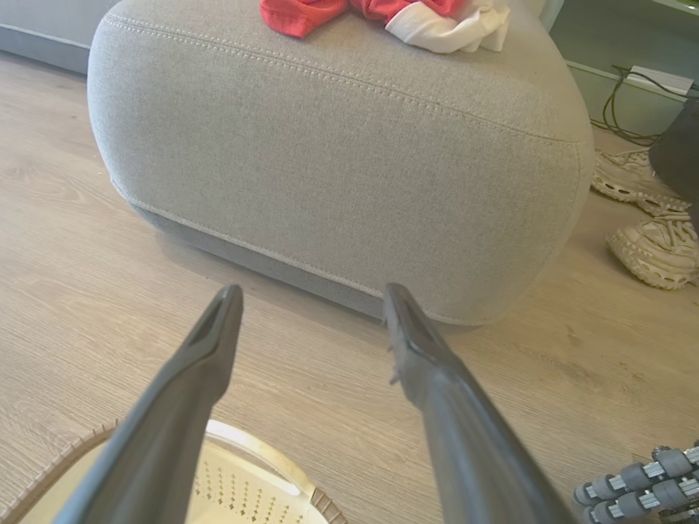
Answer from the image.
Is the spot at pixel (x=400, y=164) in front of the spot at pixel (x=672, y=282), as seen from the camera?
(A) No
(B) Yes
B
Please determine whether the spot at pixel (x=392, y=439) is closer to the camera than the spot at pixel (x=183, y=22).
(A) Yes
(B) No
B
Okay, how far behind the spot at pixel (x=520, y=81) does the spot at pixel (x=108, y=303) sit?
(A) 33.2 centimetres
(B) 16.0 centimetres
B
Camera-to-spot at pixel (x=241, y=376) range?
(A) 46.0 centimetres
(B) 91.9 centimetres
(C) 366.8 centimetres
(D) 183.6 centimetres
A
